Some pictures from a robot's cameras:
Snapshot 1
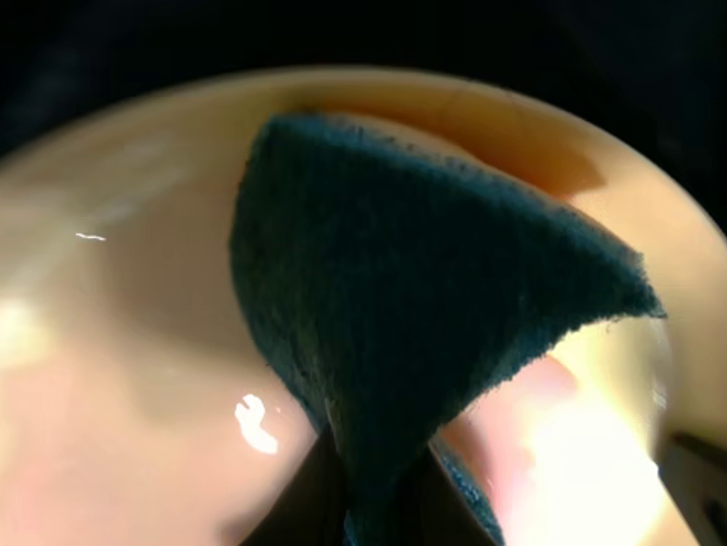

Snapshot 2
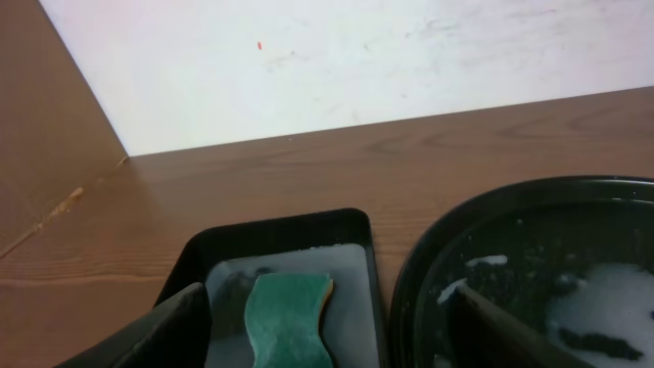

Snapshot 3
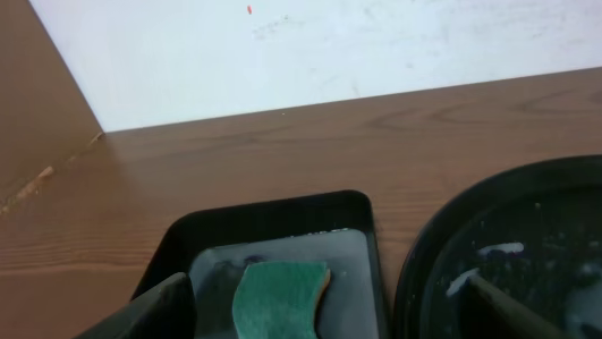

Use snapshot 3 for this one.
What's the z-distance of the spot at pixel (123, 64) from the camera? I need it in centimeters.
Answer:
64.2
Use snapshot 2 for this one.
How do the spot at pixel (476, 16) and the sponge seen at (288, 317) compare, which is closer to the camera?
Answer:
sponge seen at (288, 317)
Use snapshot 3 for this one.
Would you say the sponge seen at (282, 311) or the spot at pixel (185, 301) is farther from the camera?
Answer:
sponge seen at (282, 311)
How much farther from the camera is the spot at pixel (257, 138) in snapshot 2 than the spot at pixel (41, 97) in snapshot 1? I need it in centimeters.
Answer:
56.5
